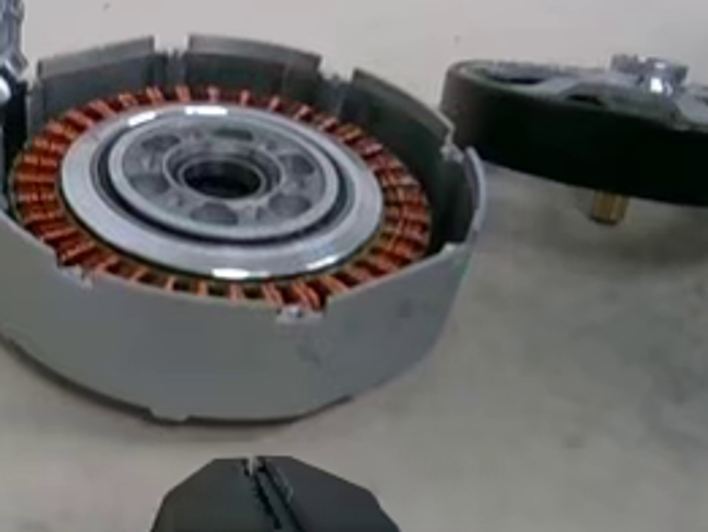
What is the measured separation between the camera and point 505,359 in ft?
0.666

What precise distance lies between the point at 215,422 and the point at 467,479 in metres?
0.042

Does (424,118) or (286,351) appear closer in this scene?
(286,351)

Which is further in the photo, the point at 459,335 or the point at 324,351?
the point at 459,335

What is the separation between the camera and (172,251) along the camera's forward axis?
0.171 metres

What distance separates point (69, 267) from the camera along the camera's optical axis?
15.8 centimetres

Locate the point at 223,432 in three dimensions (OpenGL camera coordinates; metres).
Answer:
(-0.021, -0.027, -0.173)

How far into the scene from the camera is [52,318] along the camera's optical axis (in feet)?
0.533

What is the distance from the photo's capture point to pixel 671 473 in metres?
0.185

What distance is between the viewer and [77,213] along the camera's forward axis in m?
0.176

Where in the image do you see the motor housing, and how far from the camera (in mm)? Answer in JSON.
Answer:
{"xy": [218, 251], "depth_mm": 174}

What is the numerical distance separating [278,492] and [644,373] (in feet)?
0.437

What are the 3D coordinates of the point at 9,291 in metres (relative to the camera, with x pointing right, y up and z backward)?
(-0.055, -0.004, -0.167)

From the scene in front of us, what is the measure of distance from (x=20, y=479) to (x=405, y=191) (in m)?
0.089

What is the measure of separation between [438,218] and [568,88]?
0.043 m

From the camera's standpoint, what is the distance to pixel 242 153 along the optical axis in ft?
0.655

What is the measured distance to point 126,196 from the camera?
7.07 inches
